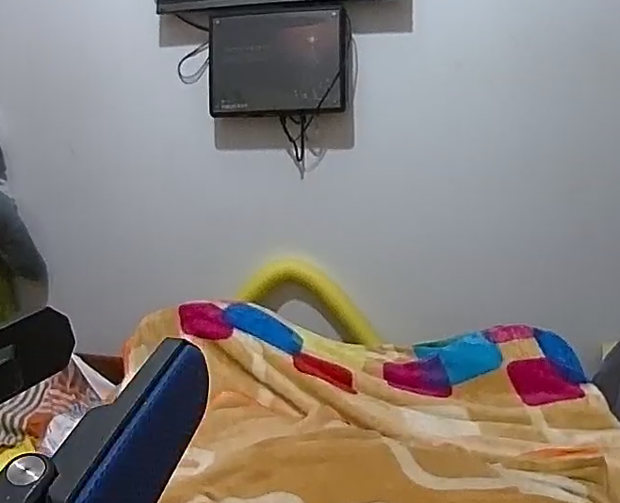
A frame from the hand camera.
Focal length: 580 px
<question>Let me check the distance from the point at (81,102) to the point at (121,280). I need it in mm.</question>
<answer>585 mm</answer>
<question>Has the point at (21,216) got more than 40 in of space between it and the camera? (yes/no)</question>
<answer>yes</answer>
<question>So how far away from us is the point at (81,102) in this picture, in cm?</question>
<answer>176.0 cm</answer>
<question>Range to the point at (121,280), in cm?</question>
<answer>187.0 cm</answer>
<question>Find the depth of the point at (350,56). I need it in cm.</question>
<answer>156.6 cm</answer>
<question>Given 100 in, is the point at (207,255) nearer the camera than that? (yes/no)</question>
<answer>yes</answer>
